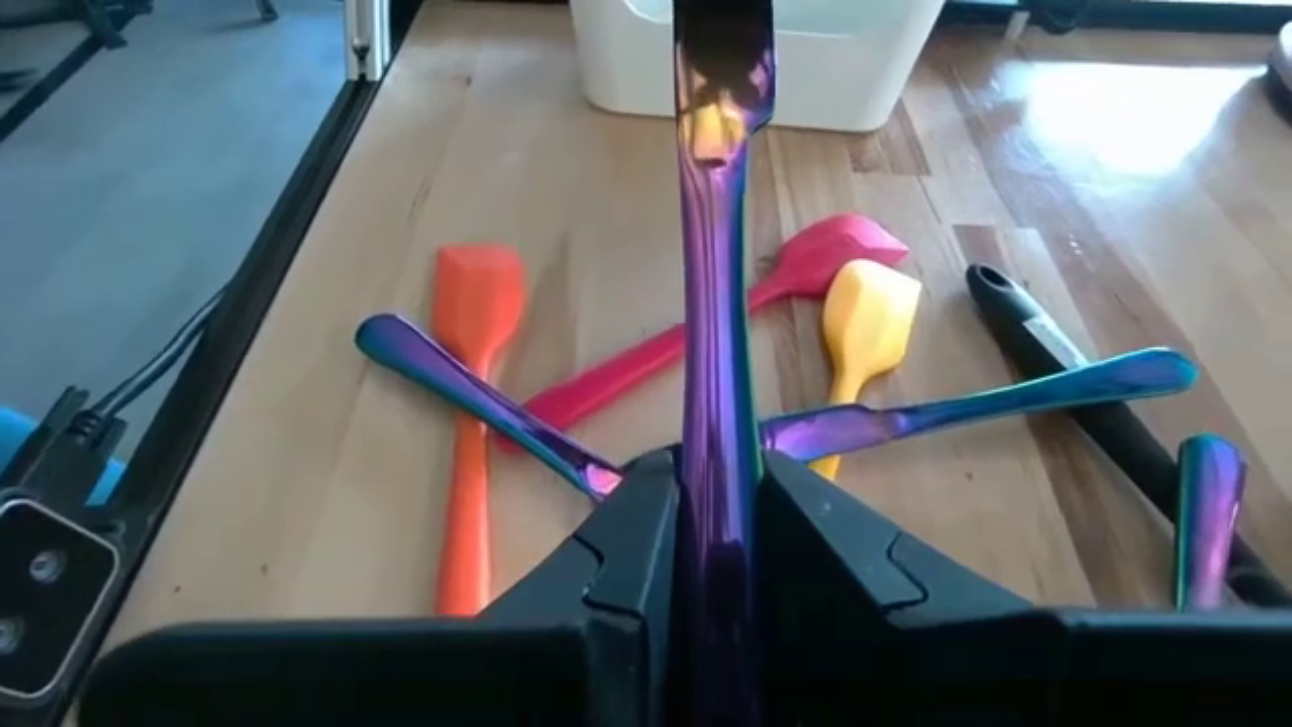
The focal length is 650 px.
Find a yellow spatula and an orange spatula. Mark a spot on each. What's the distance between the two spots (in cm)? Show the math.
Yellow spatula: pixel (865, 314), depth ~ 27.9 cm
Orange spatula: pixel (467, 495), depth ~ 22.5 cm
Gap across the image ~ 16.9 cm
Depth gap = 27.9 - 22.5 = 5.4 cm
Total distance = sqrt(gap across the image**2 + depth gap**2) = sqrt(16.9**2 + 5.4**2) = 17.7 cm
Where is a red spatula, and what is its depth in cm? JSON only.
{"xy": [820, 255], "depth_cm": 30.2}
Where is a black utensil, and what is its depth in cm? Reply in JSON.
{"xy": [1129, 447], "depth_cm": 23.9}
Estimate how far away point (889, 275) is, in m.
0.295
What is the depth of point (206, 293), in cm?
134.0
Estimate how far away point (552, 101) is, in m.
0.383
